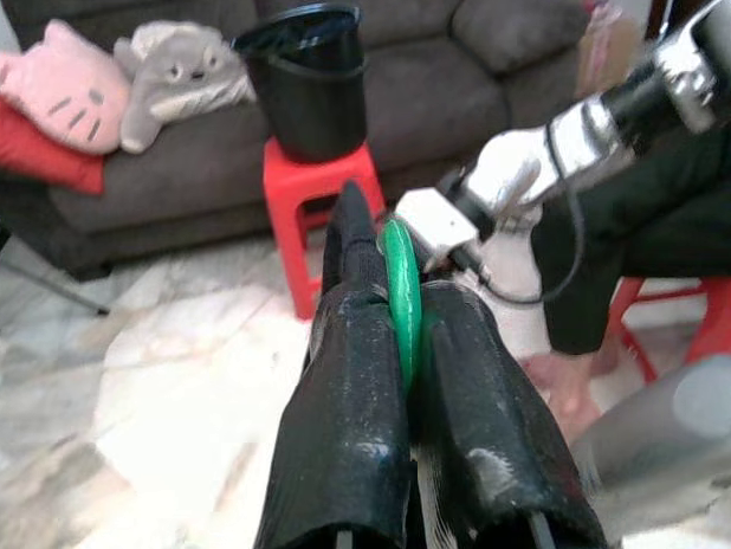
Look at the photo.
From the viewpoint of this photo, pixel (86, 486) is 1080 millimeters away.
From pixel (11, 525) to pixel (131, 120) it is 1042 millimeters.
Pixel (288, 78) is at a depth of 944 millimeters.
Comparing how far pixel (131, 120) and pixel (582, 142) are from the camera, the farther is pixel (131, 120).
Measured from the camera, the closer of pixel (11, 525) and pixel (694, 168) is pixel (694, 168).
